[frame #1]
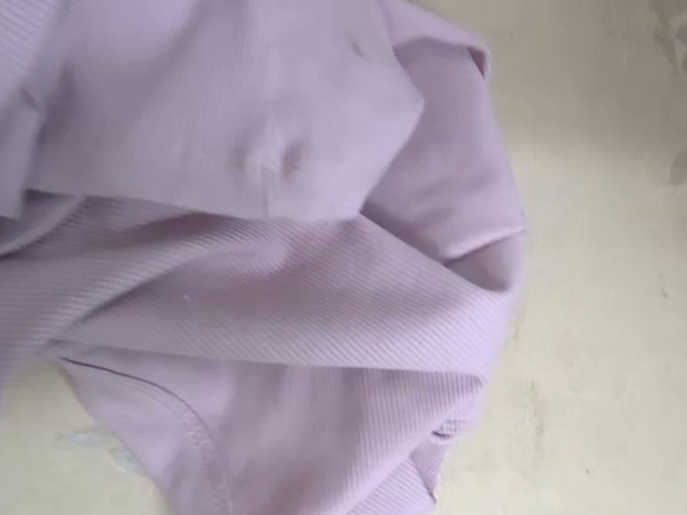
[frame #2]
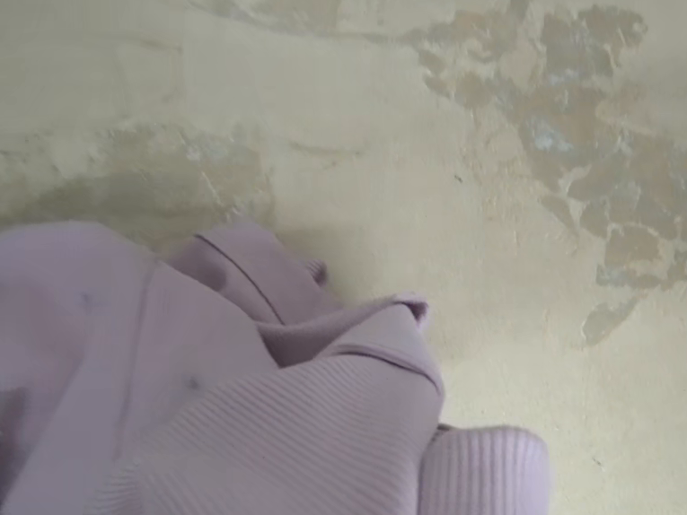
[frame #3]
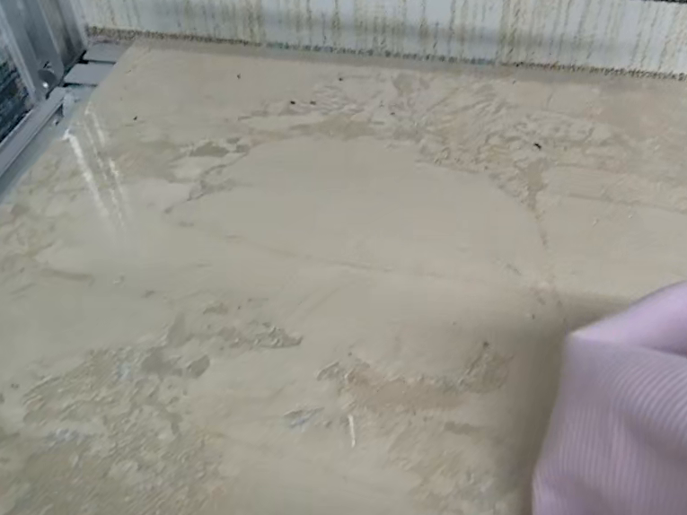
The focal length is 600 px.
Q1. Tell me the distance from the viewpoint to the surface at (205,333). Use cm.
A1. 24.6 centimetres

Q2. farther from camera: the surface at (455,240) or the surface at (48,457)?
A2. the surface at (455,240)

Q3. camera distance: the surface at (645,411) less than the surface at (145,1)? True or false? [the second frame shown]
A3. true

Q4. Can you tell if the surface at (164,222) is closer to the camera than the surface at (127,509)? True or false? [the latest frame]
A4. false

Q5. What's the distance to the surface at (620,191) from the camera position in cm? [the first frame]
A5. 28.0 centimetres

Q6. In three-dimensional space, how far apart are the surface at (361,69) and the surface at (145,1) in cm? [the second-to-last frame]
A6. 10.6 centimetres

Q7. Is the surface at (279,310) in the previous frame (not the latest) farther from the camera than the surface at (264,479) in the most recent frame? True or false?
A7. true

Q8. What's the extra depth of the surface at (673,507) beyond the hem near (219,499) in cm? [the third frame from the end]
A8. 6.1 centimetres

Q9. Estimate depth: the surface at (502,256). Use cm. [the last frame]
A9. 27.2 centimetres

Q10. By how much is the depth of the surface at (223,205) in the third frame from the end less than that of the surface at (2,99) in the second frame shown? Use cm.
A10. 12.1 centimetres

